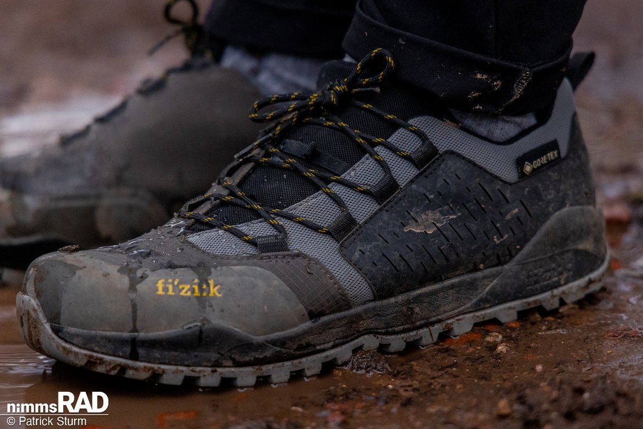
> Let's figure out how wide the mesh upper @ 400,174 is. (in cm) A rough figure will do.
7 centimetres.
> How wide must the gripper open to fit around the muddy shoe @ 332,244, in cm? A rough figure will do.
13 centimetres.
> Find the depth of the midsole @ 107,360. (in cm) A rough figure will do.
46 centimetres.
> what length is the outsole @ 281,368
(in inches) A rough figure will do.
10 inches.
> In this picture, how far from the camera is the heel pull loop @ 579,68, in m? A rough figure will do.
0.57 metres.
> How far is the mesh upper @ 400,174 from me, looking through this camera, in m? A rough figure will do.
0.50 metres.
